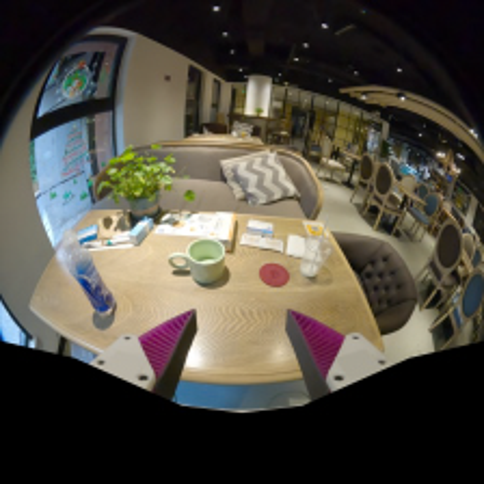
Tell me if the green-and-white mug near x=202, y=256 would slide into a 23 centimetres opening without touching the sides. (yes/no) yes
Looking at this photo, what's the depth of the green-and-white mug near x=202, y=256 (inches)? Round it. Somewhere near 21 inches.
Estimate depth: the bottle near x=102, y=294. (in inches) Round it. 13 inches.
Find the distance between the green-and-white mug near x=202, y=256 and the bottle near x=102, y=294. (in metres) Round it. About 0.31 metres apart.
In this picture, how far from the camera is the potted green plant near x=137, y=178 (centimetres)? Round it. Maybe 56 centimetres.
